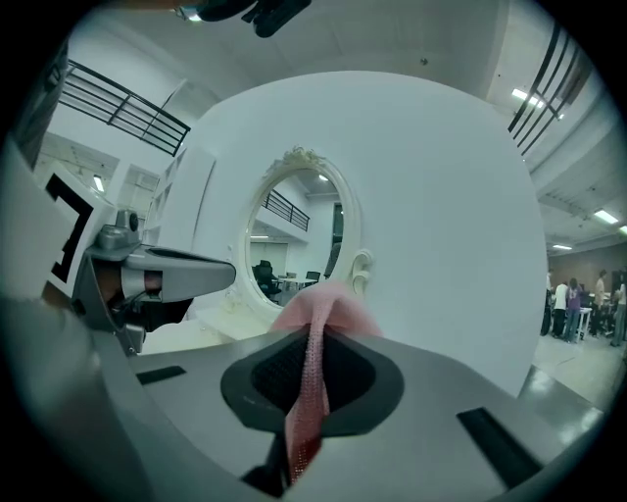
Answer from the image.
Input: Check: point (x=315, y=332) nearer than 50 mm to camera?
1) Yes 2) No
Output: 2
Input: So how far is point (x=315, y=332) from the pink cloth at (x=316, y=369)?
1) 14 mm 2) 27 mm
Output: 2
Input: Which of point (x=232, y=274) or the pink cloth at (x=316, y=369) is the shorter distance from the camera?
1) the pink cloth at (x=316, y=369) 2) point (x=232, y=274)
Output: 1
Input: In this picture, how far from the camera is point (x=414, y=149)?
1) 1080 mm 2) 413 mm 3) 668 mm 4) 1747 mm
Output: 2
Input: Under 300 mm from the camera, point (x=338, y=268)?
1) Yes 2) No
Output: 2
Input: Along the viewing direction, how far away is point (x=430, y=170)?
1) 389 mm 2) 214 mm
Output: 1
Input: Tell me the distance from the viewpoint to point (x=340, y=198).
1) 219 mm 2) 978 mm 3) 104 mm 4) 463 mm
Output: 4
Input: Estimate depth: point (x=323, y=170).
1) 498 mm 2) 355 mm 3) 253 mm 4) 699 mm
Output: 1
